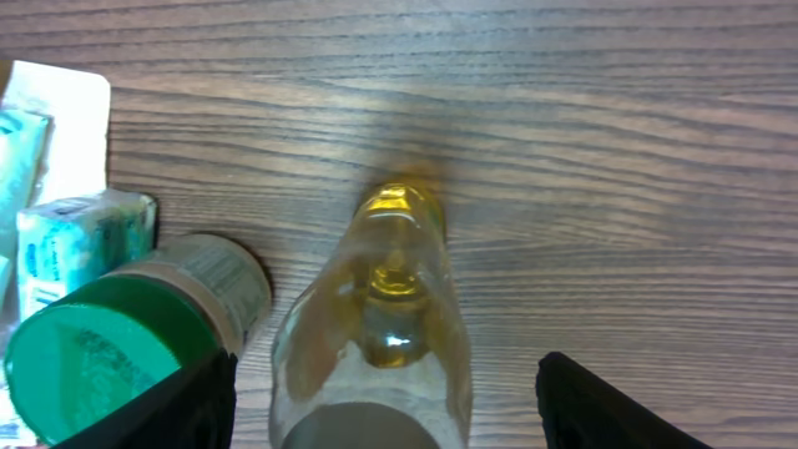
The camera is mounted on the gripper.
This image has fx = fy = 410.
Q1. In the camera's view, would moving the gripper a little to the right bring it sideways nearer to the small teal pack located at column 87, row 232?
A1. No.

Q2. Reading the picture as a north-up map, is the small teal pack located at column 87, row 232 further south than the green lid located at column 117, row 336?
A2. No.

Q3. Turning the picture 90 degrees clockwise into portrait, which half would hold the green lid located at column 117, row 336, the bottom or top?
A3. Top.

